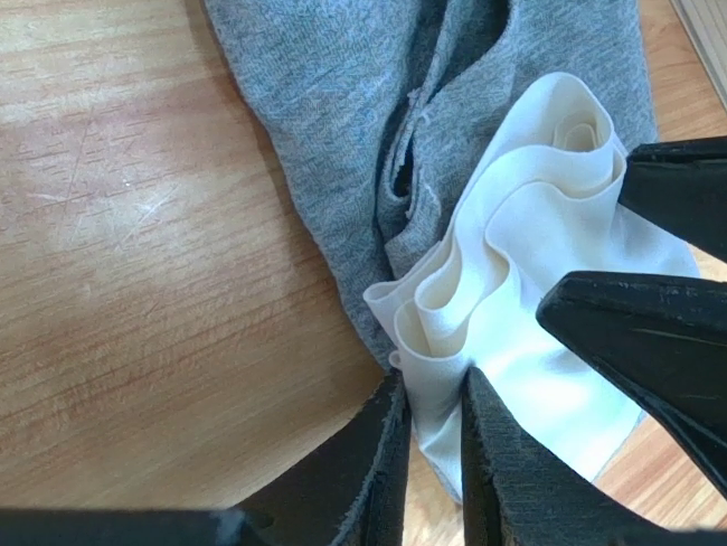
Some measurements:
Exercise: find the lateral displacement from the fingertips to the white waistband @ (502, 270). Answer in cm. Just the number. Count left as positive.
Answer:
-1.3
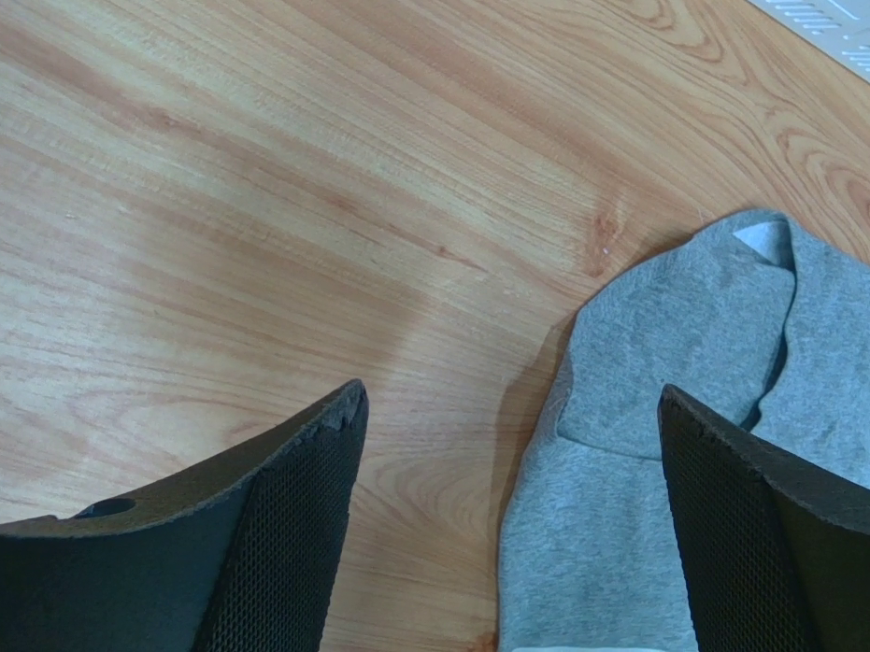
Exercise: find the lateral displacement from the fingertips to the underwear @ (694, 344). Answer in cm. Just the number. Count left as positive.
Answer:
-8.0
